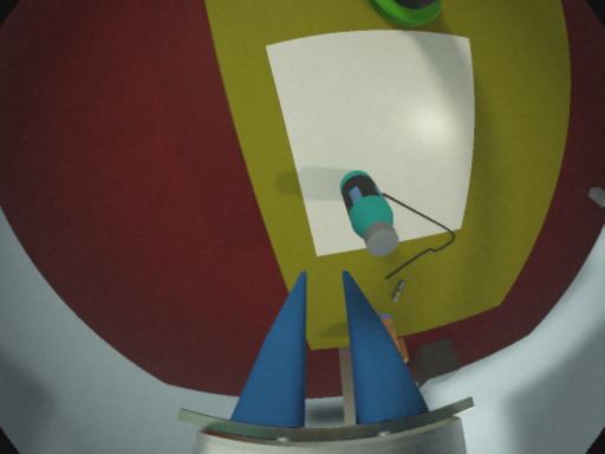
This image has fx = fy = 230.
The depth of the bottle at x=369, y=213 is 20.0 cm.
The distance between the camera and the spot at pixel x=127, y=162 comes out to 94.8 cm.
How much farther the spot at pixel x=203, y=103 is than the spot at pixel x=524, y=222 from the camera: 50.3 cm.
